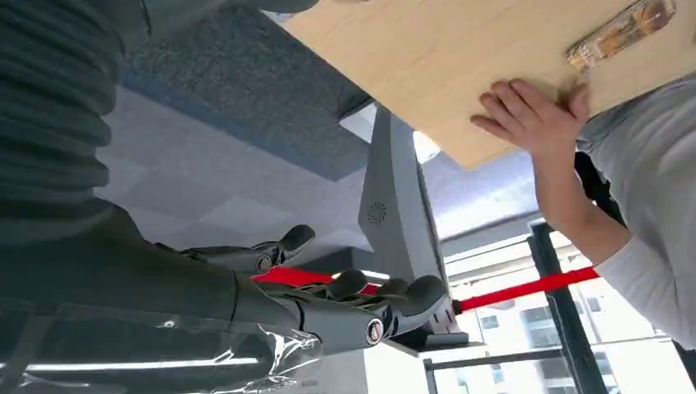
From the camera, how far is the point at x=413, y=28? Tell me briefly.
Roughly 14.4 in from the viewpoint.
From the camera, how far is the point at x=422, y=352? Tell me briefly.
Roughly 39.3 in from the viewpoint.
From the camera, how far is the point at x=415, y=44? Tell me briefly.
Roughly 15.2 in from the viewpoint.
From the camera, how far is the point at x=356, y=28? Tell me briefly.
Roughly 14.1 in from the viewpoint.
From the camera, how far is the point at x=450, y=244? Tell me briefly.
Roughly 138.0 in from the viewpoint.
